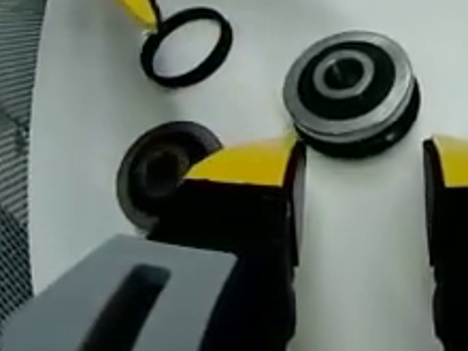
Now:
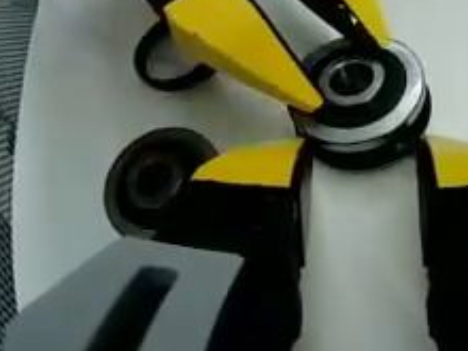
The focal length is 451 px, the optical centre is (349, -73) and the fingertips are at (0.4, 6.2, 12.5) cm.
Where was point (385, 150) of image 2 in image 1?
[376, 141]
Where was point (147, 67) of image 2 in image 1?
[153, 64]
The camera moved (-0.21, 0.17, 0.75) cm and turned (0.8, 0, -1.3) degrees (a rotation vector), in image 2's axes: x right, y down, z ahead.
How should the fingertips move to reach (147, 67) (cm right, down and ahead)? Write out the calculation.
Match in image 1: (153, 64)
Lens distortion: too large to triangulate
Estimated depth: about 17.4 cm
Right of the camera: about -8.7 cm
Down from the camera: about 6.0 cm
Offset = (right, down, depth) - fingertips = (-8.7, 6.0, 17.4) - (0.4, 6.2, 12.5) = (-9.1, -0.2, 4.9) cm
Between the fingers? no
